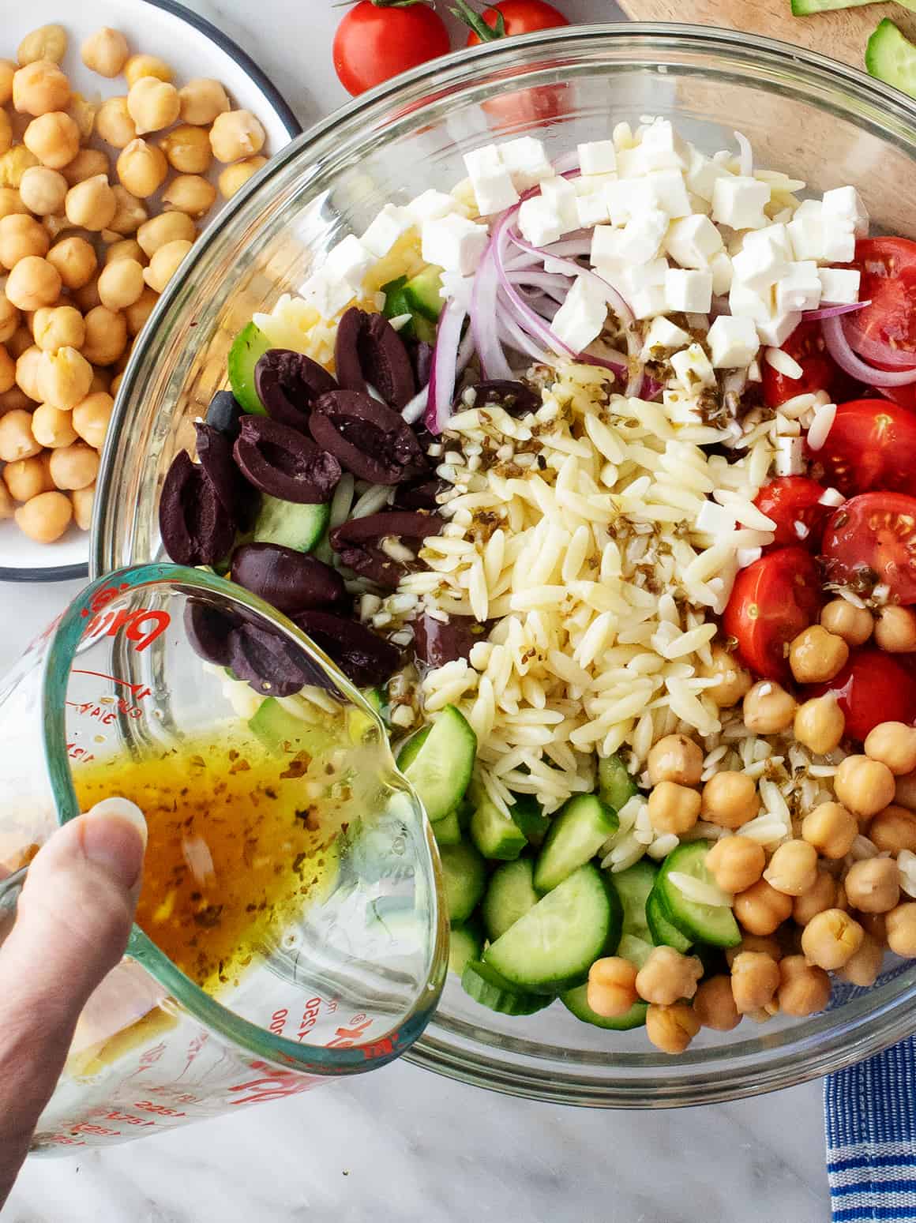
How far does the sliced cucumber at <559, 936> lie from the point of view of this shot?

356 mm

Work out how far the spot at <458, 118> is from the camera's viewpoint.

398 mm

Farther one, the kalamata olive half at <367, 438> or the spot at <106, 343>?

the spot at <106, 343>

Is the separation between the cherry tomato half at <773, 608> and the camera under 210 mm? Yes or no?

no

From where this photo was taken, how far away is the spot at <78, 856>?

275 mm

